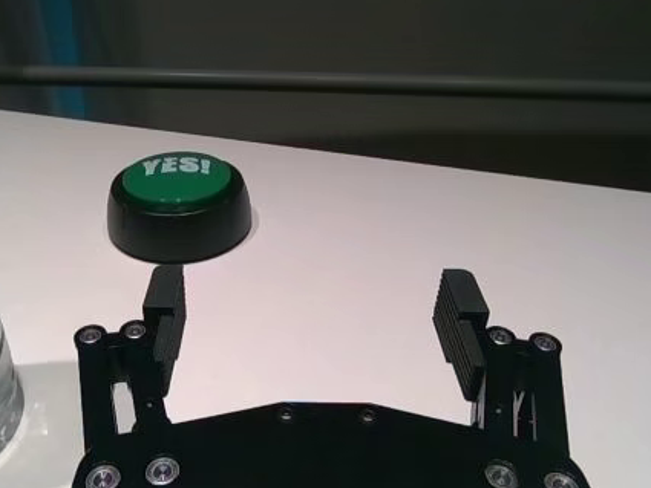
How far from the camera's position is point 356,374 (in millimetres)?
269

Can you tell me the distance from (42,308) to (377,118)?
58.2 cm

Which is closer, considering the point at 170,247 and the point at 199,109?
the point at 170,247

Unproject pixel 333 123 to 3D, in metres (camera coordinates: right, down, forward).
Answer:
(0.010, -0.165, 0.818)

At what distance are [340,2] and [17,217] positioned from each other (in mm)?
473

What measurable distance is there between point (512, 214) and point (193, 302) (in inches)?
8.08

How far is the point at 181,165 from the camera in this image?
0.351m

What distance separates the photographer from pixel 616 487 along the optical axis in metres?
0.229

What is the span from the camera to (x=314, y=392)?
0.852 ft

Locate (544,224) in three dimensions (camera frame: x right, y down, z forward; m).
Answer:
(0.132, -0.013, 0.378)

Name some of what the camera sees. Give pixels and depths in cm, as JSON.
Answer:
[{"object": "green button", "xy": [179, 208], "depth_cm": 32.3}]

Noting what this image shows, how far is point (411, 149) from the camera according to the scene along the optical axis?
0.824 meters

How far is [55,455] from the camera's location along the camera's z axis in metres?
0.227

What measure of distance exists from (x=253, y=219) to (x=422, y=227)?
10.3 cm

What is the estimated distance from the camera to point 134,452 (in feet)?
0.347

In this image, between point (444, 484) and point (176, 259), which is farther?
point (176, 259)

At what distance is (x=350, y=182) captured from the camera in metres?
0.417

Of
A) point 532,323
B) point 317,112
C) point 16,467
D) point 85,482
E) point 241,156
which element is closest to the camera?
point 85,482
